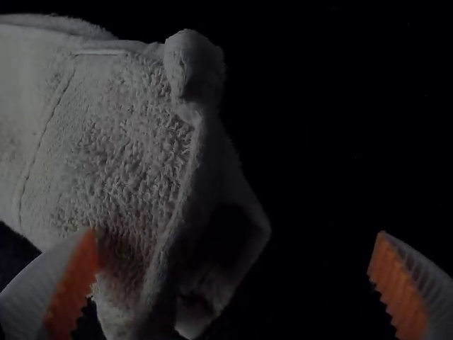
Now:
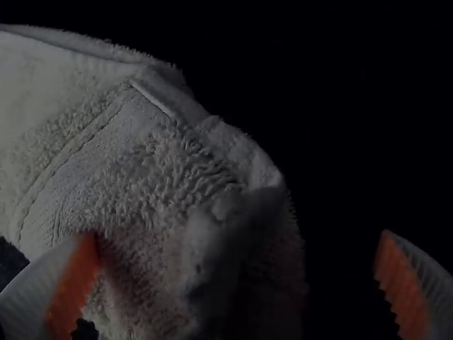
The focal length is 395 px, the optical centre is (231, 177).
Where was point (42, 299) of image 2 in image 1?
on the gripper
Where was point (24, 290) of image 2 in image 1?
on the gripper
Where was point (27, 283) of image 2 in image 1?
on the gripper
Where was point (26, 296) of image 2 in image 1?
on the gripper
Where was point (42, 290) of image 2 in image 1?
on the gripper
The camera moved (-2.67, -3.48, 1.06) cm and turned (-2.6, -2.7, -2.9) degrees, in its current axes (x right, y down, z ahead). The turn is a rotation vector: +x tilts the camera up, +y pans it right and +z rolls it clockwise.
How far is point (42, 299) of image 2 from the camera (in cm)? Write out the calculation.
Match in image 1: it moves with the camera, so can't triangulate
Estimated depth ~ 8.5 cm
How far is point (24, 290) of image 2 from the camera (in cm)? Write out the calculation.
Match in image 1: it moves with the camera, so can't triangulate
Estimated depth ~ 8.7 cm
